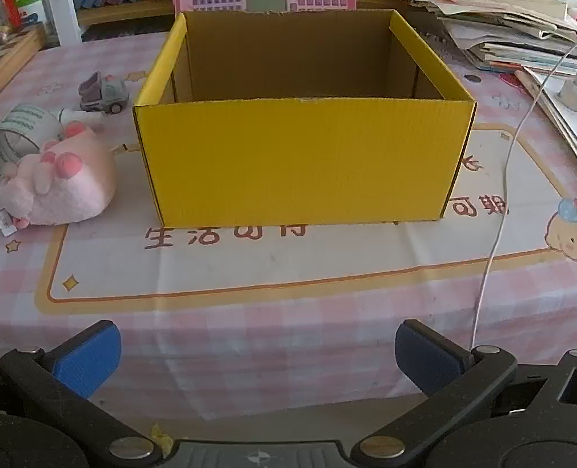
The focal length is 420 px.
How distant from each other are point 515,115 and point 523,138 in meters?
0.06

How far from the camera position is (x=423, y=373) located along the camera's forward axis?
0.349 feet

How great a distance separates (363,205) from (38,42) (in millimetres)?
720

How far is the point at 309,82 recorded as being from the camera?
47.1cm

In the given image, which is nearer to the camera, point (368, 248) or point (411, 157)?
point (411, 157)

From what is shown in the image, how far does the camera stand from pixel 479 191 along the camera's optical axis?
1.297 feet

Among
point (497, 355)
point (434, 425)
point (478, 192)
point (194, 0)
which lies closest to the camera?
point (434, 425)

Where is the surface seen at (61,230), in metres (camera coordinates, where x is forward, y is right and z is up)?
(0.349, -0.204, 0.002)

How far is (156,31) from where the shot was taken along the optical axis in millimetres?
712

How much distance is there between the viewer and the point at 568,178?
0.42m

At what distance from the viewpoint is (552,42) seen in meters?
0.55

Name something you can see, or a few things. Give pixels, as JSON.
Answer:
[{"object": "white cable", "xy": [508, 162]}]

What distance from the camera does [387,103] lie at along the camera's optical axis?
0.908 ft

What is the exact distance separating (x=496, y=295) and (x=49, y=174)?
36.9cm

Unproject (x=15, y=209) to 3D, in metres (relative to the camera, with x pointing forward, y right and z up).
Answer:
(0.315, -0.235, 0.021)

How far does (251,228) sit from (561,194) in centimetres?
33.5

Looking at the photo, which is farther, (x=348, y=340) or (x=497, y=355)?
(x=348, y=340)

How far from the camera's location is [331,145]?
299 millimetres
